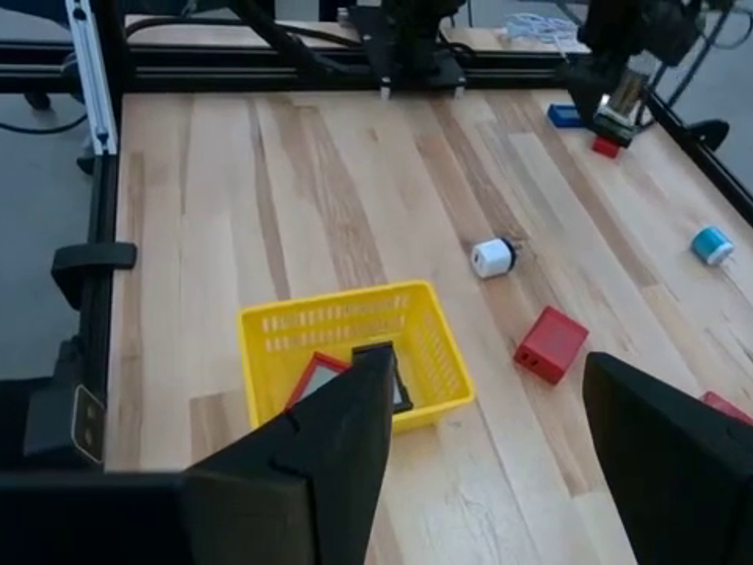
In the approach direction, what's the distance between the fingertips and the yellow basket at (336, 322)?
Around 28.2cm.
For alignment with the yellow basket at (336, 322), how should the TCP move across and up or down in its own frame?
Left by 9.9cm, then down by 11.7cm.
